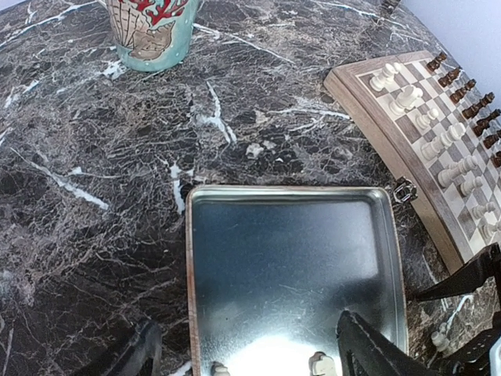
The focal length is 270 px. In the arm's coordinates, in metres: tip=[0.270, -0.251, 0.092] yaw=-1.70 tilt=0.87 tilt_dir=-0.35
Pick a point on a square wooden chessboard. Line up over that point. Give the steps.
Square wooden chessboard: pixel (395, 136)
Where the gripper would land: (219, 319)
Gap right in the picture: about 0.166 m
Gap up in the picture: about 0.153 m
Picture right, in the arm's axes = (cos(yaw), sin(yaw)) = (cos(-1.70), sin(-1.70)) = (-0.129, -0.992)
Picture up, in the arm's axes = (-sin(yaw), cos(yaw)) = (0.992, -0.129)
Move = gap right * picture right + gap up * picture up = 0.166 * (-0.129, -0.992) + 0.153 * (0.992, -0.129) = (0.130, -0.184) m
New position = tip + move = (0.270, -0.251) + (0.130, -0.184) = (0.400, -0.435) m
Length of the move = sqrt(0.130^2 + (-0.184)^2) = 0.225 m
Lined up before the move (within 0.02 m)? 0.225 >= 0.02, so no
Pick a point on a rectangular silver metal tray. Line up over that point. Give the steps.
Rectangular silver metal tray: pixel (282, 258)
Where the gripper would land: (219, 319)
Gap right in the picture: about 0.046 m
Gap up in the picture: about 0.042 m
Picture right, in the arm's axes = (cos(yaw), sin(yaw)) = (cos(-1.70), sin(-1.70)) = (-0.129, -0.992)
Picture up, in the arm's axes = (-sin(yaw), cos(yaw)) = (0.992, -0.129)
Move = gap right * picture right + gap up * picture up = 0.046 * (-0.129, -0.992) + 0.042 * (0.992, -0.129) = (0.036, -0.051) m
New position = tip + move = (0.270, -0.251) + (0.036, -0.051) = (0.306, -0.302) m
Length of the move = sqrt(0.036^2 + (-0.051)^2) = 0.062 m
Lined up before the move (within 0.02 m)? 0.062 >= 0.02, so no
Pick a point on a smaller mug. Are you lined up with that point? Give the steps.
Smaller mug: pixel (152, 29)
Where the gripper would land: (219, 319)
Gap right in the picture: about -0.070 m
Gap up in the picture: about 0.204 m
Picture right, in the arm's axes = (cos(yaw), sin(yaw)) = (cos(-1.70), sin(-1.70)) = (-0.129, -0.992)
Picture up, in the arm's axes = (-sin(yaw), cos(yaw)) = (0.992, -0.129)
Move = gap right * picture right + gap up * picture up = -0.070 * (-0.129, -0.992) + 0.204 * (0.992, -0.129) = (0.211, 0.043) m
New position = tip + move = (0.270, -0.251) + (0.211, 0.043) = (0.481, -0.208) m
Length of the move = sqrt(0.211^2 + 0.043^2) = 0.215 m
Lined up (within 0.02 m)? 0.215 >= 0.02, so no
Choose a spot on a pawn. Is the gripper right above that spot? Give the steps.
Pawn: pixel (468, 186)
Where the gripper would land: (219, 319)
Gap right in the picture: about 0.266 m
Gap up in the picture: about 0.104 m
Picture right, in the arm's axes = (cos(yaw), sin(yaw)) = (cos(-1.70), sin(-1.70)) = (-0.129, -0.992)
Picture up, in the arm's axes = (-sin(yaw), cos(yaw)) = (0.992, -0.129)
Move = gap right * picture right + gap up * picture up = 0.266 * (-0.129, -0.992) + 0.104 * (0.992, -0.129) = (0.069, -0.277) m
New position = tip + move = (0.270, -0.251) + (0.069, -0.277) = (0.339, -0.528) m
Length of the move = sqrt(0.069^2 + (-0.277)^2) = 0.285 m
Lined up (within 0.02 m)? 0.285 >= 0.02, so no
